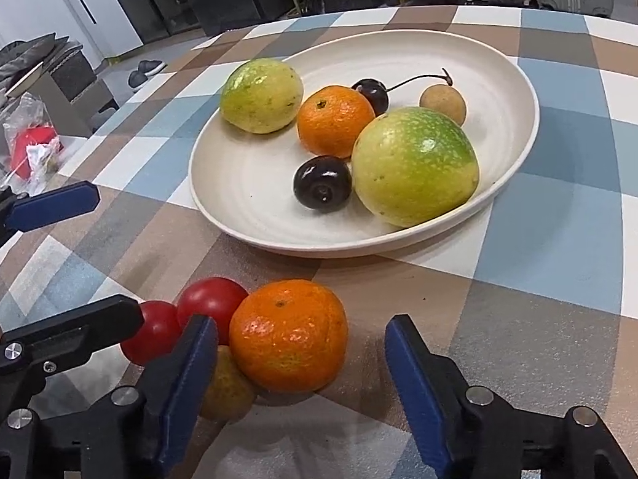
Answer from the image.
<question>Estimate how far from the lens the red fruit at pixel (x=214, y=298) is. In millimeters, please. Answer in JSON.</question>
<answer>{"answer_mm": 140}</answer>
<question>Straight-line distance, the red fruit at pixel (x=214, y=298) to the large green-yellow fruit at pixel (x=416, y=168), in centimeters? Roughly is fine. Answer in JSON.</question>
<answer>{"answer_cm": 9}</answer>
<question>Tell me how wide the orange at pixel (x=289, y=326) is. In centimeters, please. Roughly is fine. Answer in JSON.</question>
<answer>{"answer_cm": 4}</answer>
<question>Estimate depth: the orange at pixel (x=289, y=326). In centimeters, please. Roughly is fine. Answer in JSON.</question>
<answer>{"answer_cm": 11}</answer>
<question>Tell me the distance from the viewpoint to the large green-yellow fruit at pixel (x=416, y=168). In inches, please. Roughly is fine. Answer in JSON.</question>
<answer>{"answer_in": 5}</answer>
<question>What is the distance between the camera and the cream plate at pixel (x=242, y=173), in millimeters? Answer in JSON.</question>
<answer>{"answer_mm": 227}</answer>
